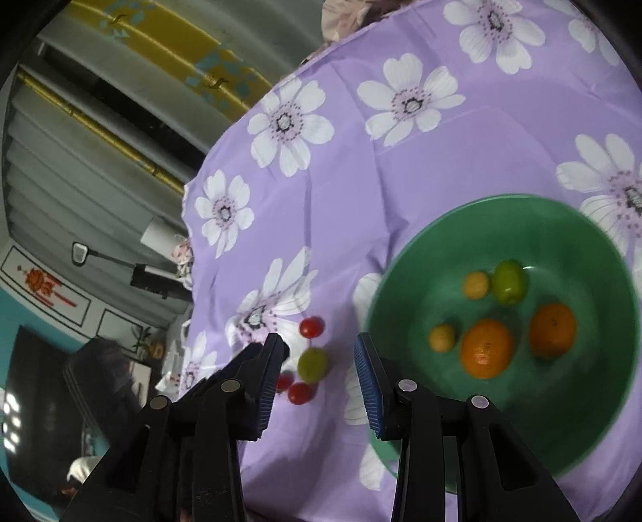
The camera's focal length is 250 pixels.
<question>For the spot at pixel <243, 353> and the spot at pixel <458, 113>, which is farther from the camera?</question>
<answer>the spot at pixel <458, 113></answer>
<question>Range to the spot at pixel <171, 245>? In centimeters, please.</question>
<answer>115.1 centimeters</answer>
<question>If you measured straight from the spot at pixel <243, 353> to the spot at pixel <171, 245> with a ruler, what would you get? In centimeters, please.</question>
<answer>121.0 centimeters</answer>
